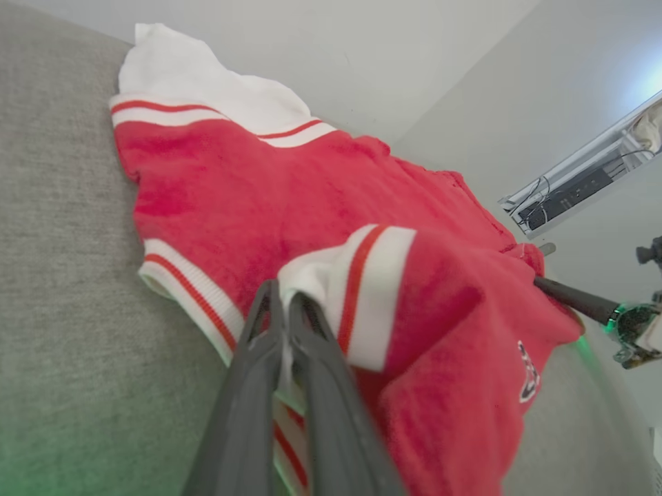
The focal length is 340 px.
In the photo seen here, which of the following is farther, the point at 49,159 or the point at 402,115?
the point at 402,115

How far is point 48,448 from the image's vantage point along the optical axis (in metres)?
0.075

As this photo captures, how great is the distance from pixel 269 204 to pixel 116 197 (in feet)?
0.214

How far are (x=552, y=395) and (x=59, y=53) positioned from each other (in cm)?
39.6

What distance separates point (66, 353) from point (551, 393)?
0.313 meters

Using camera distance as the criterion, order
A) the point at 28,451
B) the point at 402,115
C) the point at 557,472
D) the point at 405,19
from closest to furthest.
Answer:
the point at 28,451
the point at 557,472
the point at 405,19
the point at 402,115

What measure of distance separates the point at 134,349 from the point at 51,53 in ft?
0.552

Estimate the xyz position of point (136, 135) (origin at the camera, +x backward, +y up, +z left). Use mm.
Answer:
(-135, 49, 84)

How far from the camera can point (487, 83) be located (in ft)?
2.227

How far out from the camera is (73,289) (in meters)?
0.098

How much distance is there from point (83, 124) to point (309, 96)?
42.9 cm

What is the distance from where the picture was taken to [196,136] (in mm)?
146

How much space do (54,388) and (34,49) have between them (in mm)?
174

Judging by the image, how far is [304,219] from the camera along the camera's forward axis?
168 mm

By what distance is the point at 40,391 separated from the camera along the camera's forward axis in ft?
0.262

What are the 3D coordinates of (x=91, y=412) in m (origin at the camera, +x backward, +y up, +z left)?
(-0.084, -0.046, 0.065)

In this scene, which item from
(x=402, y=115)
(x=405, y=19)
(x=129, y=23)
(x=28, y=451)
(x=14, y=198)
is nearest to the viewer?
(x=28, y=451)

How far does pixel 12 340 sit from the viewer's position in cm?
8.1

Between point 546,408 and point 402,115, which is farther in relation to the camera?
point 402,115

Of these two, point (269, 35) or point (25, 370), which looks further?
point (269, 35)

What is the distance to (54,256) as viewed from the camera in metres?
0.100

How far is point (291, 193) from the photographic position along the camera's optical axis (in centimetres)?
17.6

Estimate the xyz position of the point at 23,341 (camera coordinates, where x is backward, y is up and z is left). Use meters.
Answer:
(-0.083, -0.027, 0.086)
